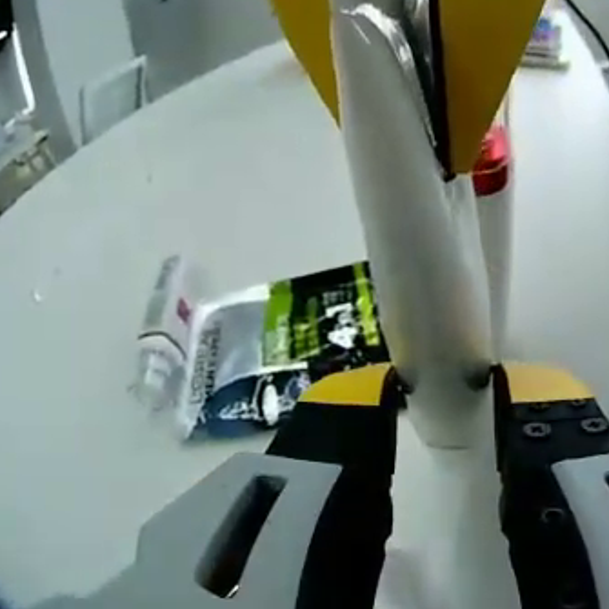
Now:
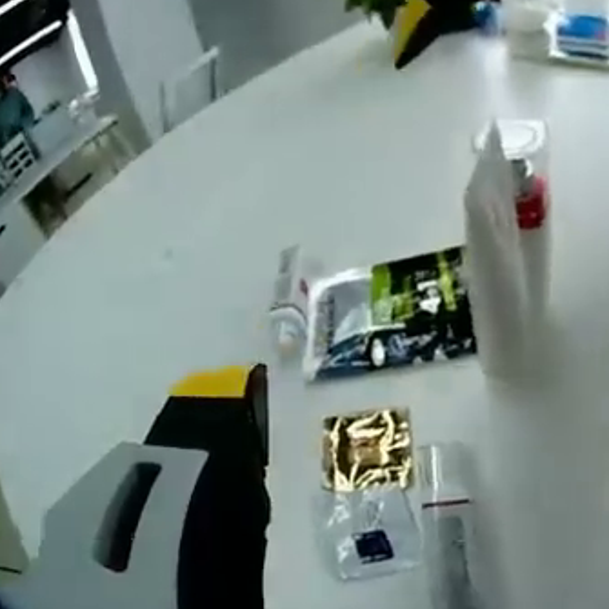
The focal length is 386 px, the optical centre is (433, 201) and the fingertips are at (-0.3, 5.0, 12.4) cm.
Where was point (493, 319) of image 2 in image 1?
[428, 356]
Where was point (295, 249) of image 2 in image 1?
[177, 259]
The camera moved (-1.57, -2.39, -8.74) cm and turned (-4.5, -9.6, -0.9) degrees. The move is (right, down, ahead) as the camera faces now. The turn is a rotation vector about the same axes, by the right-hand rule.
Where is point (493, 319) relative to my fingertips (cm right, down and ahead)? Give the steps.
In image 1: (428, 356)
Lens distortion: too large to triangulate
Estimated depth ≈ 17.9 cm
Right of the camera ≈ 2.9 cm
Down from the camera ≈ 5.7 cm
From the fingertips = (right, down, depth) − fingertips = (2.9, 5.7, 17.9) − (-0.3, 5.0, 12.4) = (3.2, 0.7, 5.5) cm
Between the fingers? no
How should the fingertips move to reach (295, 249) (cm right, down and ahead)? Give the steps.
In image 1: (177, 259)
Lens distortion: too large to triangulate
Estimated depth ≈ 35.9 cm
Right of the camera ≈ -13.5 cm
Down from the camera ≈ 4.8 cm
From the fingertips = (right, down, depth) − fingertips = (-13.5, 4.8, 35.9) − (-0.3, 5.0, 12.4) = (-13.2, -0.2, 23.5) cm
Between the fingers? no
